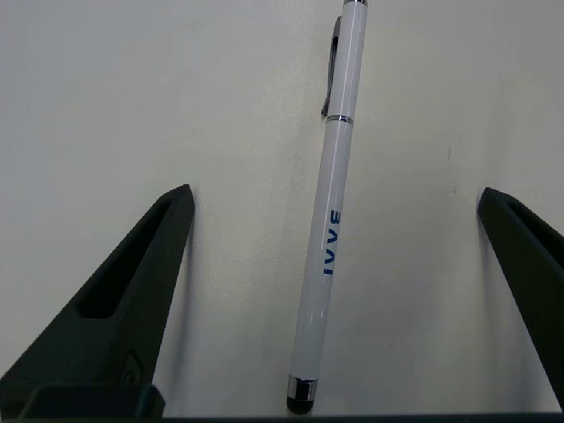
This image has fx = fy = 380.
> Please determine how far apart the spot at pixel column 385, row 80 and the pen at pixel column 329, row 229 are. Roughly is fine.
6 cm
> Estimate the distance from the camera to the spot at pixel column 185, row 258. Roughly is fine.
13 cm
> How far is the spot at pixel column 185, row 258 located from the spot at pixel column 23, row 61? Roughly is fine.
9 cm
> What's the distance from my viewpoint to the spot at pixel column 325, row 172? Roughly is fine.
13 cm
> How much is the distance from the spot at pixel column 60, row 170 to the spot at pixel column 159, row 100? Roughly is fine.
4 cm
